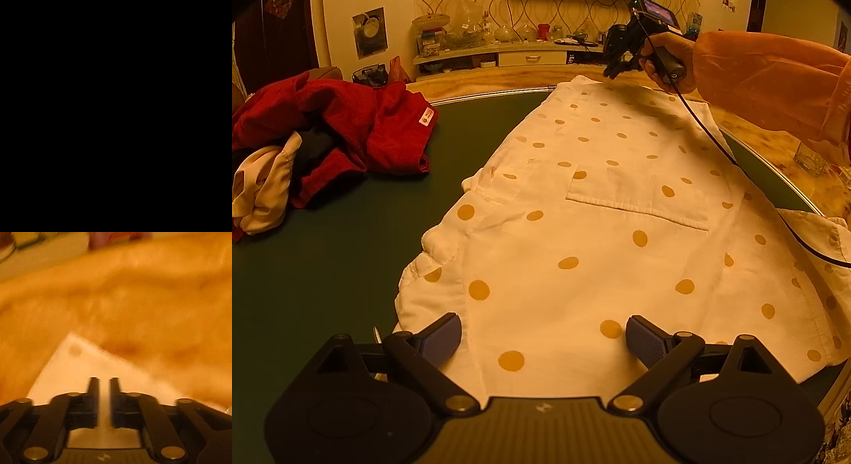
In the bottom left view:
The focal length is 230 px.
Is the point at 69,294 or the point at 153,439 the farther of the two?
the point at 69,294

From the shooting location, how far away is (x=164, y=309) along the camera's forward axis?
0.780ft

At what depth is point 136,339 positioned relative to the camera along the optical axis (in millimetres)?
222

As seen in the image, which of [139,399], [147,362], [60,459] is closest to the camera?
[60,459]

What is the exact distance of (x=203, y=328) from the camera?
21.5cm

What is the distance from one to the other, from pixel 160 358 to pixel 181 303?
0.073 metres

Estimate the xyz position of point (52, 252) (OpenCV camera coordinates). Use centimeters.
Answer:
(-39.3, -59.0, 131.5)

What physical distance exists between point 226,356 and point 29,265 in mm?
1377

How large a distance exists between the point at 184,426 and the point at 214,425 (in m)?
0.011

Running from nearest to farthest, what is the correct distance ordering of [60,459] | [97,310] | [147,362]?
[60,459] → [147,362] → [97,310]

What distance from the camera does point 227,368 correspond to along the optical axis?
18.6cm

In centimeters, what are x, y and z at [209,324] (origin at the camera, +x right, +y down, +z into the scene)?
(9.3, -2.2, 21.6)

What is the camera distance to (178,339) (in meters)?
0.213

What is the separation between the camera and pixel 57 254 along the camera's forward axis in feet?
4.211

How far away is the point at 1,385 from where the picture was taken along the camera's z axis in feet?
0.721

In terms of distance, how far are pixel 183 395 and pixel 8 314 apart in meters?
0.238

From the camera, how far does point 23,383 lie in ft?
0.710

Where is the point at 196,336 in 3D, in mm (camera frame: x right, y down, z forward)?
(76, -11, 211)

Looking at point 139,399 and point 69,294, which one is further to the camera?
point 69,294

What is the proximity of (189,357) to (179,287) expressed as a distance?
0.092 meters

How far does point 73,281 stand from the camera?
11.64 inches

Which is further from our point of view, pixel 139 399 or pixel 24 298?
pixel 24 298

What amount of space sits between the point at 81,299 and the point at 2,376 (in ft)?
0.420
